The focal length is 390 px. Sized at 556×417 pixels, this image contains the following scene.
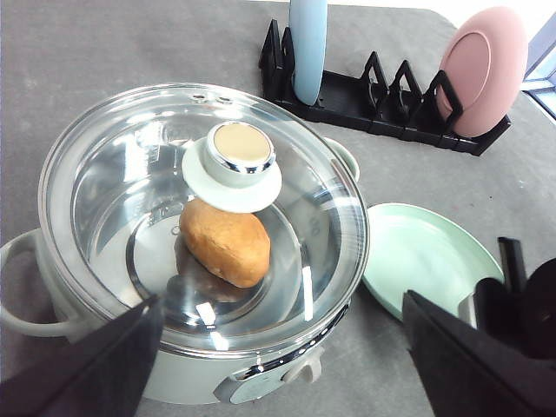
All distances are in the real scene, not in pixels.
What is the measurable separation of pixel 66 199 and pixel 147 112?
0.102 metres

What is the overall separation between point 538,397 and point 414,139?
644 millimetres

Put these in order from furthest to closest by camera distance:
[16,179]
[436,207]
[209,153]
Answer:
[436,207] > [16,179] > [209,153]

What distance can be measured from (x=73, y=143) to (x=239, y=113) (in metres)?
0.140

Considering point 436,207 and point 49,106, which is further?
point 436,207

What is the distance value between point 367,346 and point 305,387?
0.087m

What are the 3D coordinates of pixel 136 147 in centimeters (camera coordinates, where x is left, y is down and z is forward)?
(13.0, -5.2, 33.8)

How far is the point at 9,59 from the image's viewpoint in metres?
0.497

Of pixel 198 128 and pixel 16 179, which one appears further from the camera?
pixel 16 179

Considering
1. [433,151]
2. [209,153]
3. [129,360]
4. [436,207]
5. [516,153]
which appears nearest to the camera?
[129,360]

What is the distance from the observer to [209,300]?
0.361m

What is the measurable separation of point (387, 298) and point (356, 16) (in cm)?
69.3

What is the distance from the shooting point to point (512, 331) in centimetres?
30.3

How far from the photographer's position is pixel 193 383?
0.262m

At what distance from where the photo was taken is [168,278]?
0.361m

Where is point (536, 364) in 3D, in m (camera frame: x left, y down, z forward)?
(-0.051, 0.033, 0.082)

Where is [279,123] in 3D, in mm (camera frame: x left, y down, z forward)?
(9, -79, 371)

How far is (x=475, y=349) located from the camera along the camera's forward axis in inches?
3.49

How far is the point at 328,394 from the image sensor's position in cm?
38.2

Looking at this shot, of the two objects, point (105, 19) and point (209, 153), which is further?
point (105, 19)

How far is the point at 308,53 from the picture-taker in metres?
0.497

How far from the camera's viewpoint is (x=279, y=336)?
0.257 m

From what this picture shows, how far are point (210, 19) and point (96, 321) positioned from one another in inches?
24.25
